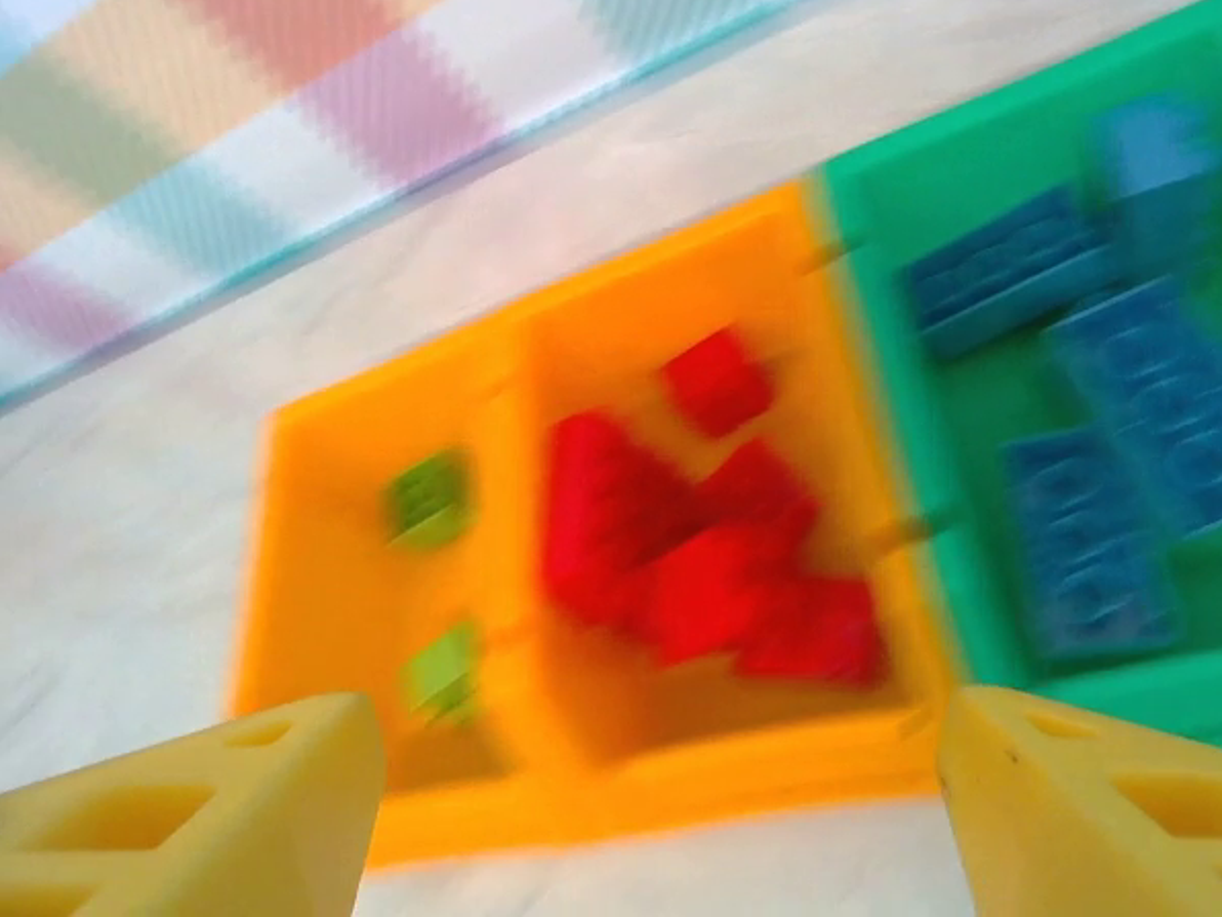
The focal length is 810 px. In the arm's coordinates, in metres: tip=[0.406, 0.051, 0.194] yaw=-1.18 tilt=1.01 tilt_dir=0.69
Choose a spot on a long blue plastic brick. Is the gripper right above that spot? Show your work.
Long blue plastic brick: at (1190, 423)
Where the gripper would land: (909, 795)
Offset right in the image ~ 0.090 m
Offset up in the image ~ 0.088 m
Image right, in the arm's axes = (cos(yaw), sin(yaw)) = (cos(-1.18), sin(-1.18)) = (0.381, -0.925)
Image up, in the arm's axes = (-sin(yaw), cos(yaw)) = (0.925, 0.381)
Move = offset right * image right + offset up * image up = 0.090 * (0.381, -0.925) + 0.088 * (0.925, 0.381) = (0.116, -0.050) m
Target = tip + move = (0.406, 0.051) + (0.116, -0.050) = (0.522, 0.001) m
Length of the move = sqrt(0.116**2 + (-0.050)**2) = 0.126 m
Lined up (within 0.02 m)? 0.126 >= 0.02, so no
